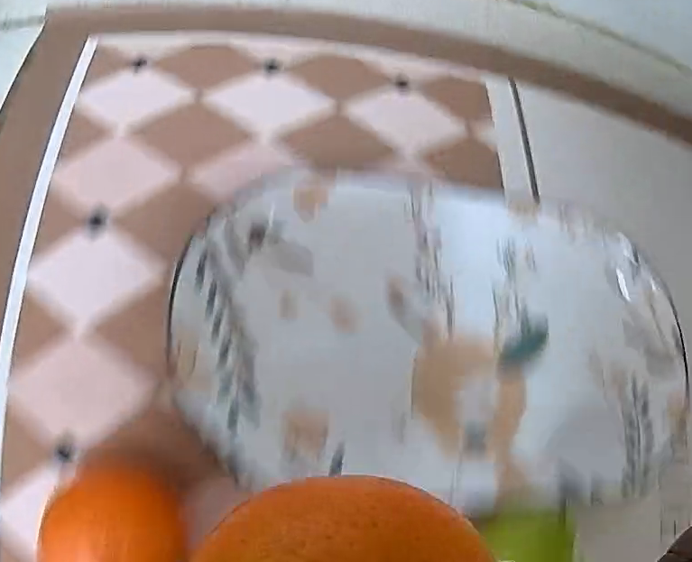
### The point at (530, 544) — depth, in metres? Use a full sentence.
The point at (530, 544) lies at roughly 0.205 m from the camera.

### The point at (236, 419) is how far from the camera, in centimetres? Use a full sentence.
The depth of the point at (236, 419) is 23.1 cm.

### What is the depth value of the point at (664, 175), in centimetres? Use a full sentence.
The camera sees the point at (664, 175) at a depth of 38.4 cm.

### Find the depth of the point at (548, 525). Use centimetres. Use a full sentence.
The point at (548, 525) lies at roughly 21.1 cm from the camera.

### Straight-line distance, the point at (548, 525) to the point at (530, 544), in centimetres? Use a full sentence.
The distance separating the point at (548, 525) and the point at (530, 544) is roughly 1.3 cm.

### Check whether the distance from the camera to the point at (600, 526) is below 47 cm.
yes

